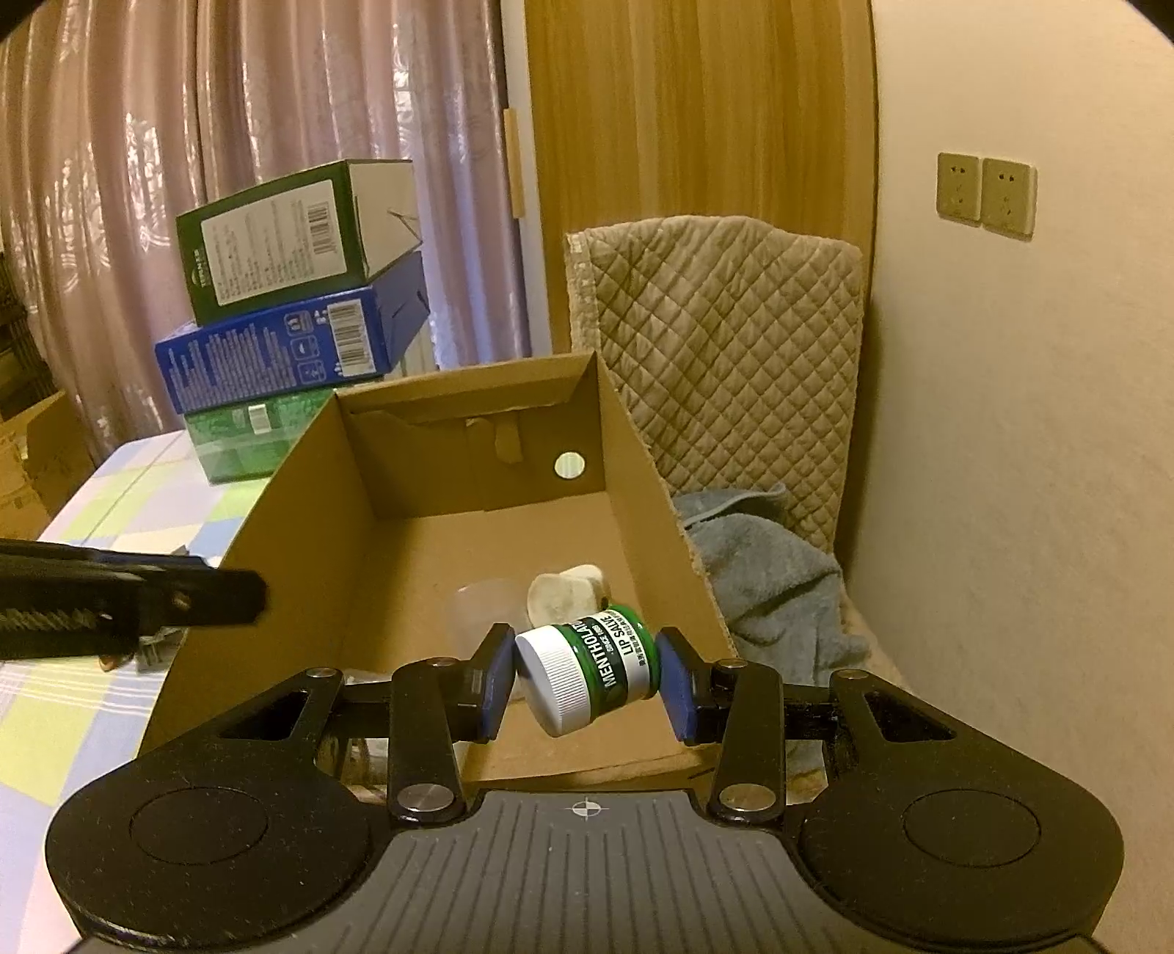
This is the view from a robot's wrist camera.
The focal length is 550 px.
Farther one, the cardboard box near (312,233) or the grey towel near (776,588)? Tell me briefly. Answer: Looks like the grey towel.
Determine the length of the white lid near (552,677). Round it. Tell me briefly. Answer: Roughly 3 centimetres at its longest.
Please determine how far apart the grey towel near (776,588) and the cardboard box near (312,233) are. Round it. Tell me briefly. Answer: Best guess: 64 centimetres.
